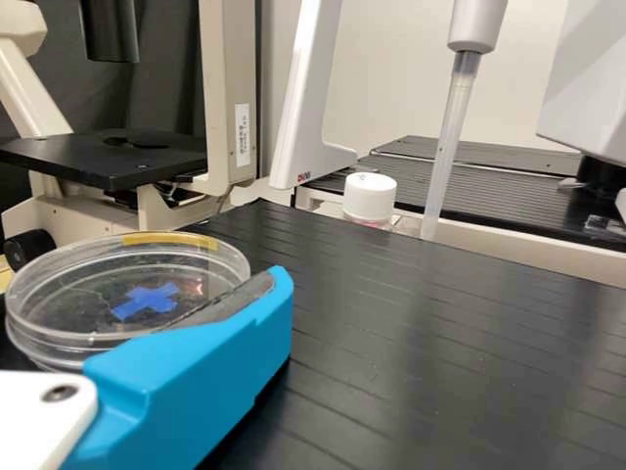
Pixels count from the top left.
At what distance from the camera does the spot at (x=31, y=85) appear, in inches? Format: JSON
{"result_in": 22.8}

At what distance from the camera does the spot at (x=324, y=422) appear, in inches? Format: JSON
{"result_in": 5.3}

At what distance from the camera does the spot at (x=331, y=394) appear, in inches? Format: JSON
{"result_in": 5.8}

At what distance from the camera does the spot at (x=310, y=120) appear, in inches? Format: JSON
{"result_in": 16.7}

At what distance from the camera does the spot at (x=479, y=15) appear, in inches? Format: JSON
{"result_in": 11.5}

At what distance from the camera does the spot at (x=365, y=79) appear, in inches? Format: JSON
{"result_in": 46.1}

